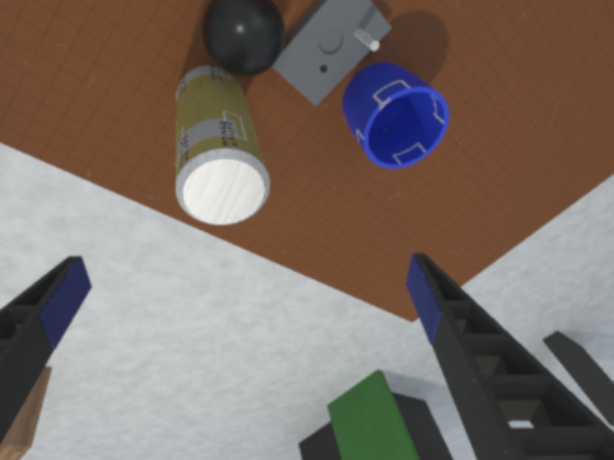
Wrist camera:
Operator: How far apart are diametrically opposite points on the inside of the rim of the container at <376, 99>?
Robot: 6 cm.
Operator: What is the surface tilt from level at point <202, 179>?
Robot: 0°.
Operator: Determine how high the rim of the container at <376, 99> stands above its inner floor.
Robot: 6 cm.
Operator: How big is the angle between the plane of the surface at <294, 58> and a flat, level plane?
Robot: 0°.
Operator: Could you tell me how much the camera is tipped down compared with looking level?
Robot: 45°.
